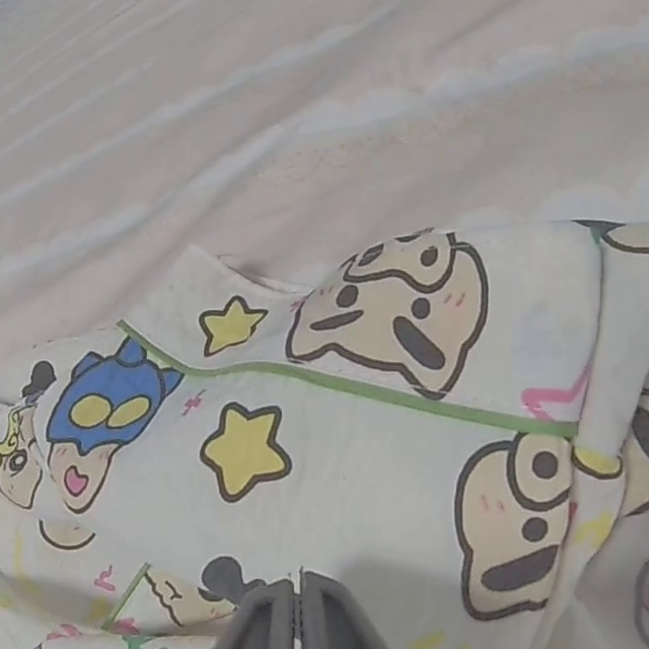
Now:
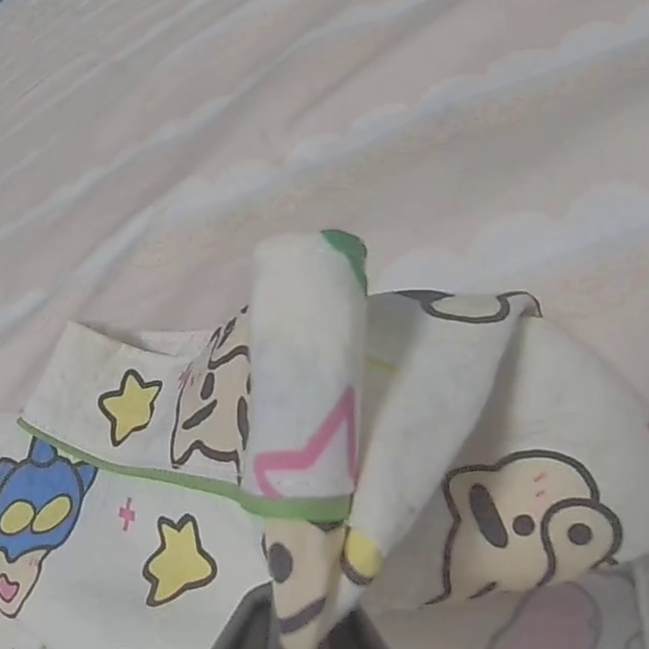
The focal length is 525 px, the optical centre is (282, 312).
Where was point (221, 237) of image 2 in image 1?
[359, 158]
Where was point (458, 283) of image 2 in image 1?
[624, 216]
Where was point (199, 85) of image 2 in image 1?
[321, 13]
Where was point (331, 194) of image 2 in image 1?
[478, 125]
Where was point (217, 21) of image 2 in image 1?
out of view
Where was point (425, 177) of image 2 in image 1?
[580, 117]
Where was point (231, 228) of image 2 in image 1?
[370, 150]
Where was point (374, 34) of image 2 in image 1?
out of view
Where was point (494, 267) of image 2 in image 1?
out of view
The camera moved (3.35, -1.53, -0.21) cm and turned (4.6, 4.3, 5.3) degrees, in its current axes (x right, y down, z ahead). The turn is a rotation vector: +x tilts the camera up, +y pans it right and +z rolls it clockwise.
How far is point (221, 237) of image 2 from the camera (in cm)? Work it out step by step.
In image 1: (359, 158)
Lens distortion: small
Without the rotation = (359, 158) rotated by (-4.6, -4.3, -5.3) degrees = (306, 199)
Shift in x = 306 − 221 = 85 px
Pixels from centre = 306 − 282 = 24 px
Depth = (focal length × move right − pixels from centre × move ahead) ÷ shift = (525 × 3.35 − 24 × (-0.21)) ÷ 85 = (1758.75 − (-5.04)) ÷ 85 = 1763.79 ÷ 85 = 20.8 cm
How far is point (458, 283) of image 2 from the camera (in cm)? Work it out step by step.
In image 1: (624, 216)
Lens distortion: too large to triangulate
Estimated depth ≈ 14.3 cm
